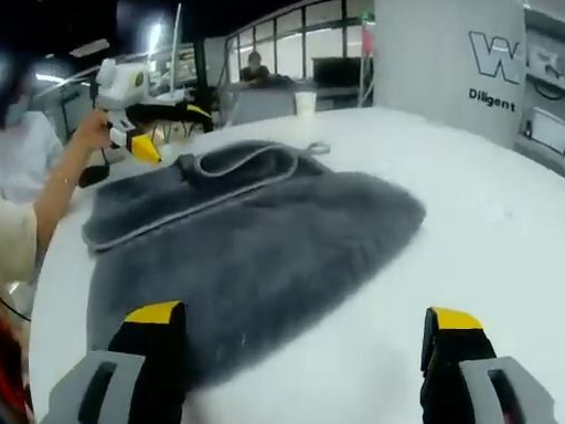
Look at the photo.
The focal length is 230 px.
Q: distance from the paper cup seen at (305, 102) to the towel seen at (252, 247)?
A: 61.6 centimetres.
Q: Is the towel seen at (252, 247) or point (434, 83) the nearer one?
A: The towel seen at (252, 247).
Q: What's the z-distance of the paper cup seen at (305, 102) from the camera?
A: 68.4 centimetres.
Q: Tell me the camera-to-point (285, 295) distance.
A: 16.7 centimetres.
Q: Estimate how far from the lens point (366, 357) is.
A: 12.0 centimetres.
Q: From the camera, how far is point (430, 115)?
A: 197.6 centimetres.
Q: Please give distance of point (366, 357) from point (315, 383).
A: 3.7 centimetres.
